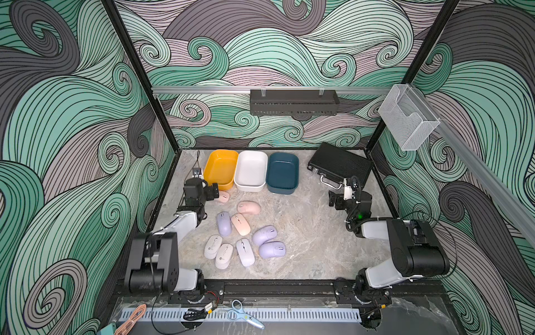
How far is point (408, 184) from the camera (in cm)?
94.9
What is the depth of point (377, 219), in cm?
63.9
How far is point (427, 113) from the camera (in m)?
0.813
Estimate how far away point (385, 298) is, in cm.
73.2
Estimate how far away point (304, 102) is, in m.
0.976
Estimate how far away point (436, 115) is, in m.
0.773
